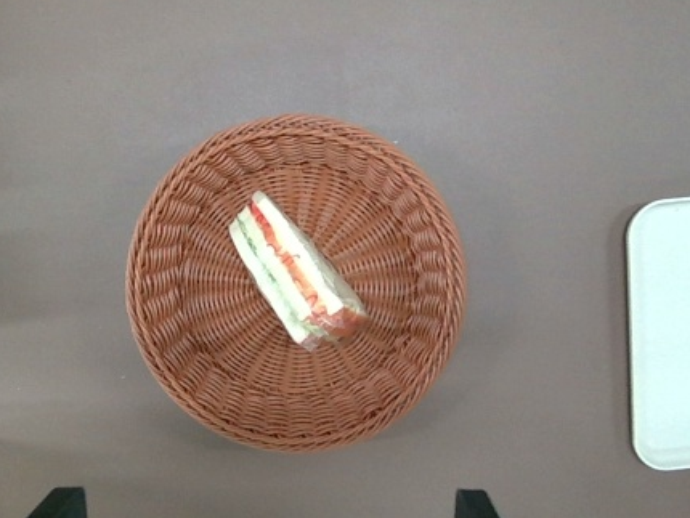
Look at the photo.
1. Say the depth of the surface at (262, 87).
57.3 cm
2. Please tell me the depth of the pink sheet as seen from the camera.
pink sheet not visible
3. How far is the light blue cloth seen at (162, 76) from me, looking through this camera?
not in the image
4. Need depth of the surface at (284, 183) from the camera.
56.7 cm
5. Find the small triangular white-bread sandwich. Give the pixel, then the depth in centimetres.
(294, 271), 48.2 cm
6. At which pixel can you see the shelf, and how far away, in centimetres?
not in this picture
